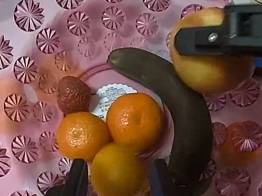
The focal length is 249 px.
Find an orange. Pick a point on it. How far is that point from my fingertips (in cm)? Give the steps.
Where the fingertips would meet: at (115, 169), depth ~ 13.1 cm
Orange: at (117, 171), depth ~ 16.3 cm
Forward = object depth - fingertip depth = 16.3 - 13.1 = 3.2 cm
Right of the fingertips ~ 0.2 cm
Down from the fingertips ~ 1.0 cm
Total distance = sqrt(forward**2 + right**2 + down**2) = sqrt(3.2**2 + 0.2**2 + 1.0**2) = 3.4 cm
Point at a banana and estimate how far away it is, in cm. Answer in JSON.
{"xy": [173, 109], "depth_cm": 20.4}
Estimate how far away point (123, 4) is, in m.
0.230
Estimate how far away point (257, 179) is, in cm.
16.6
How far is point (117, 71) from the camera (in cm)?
22.9
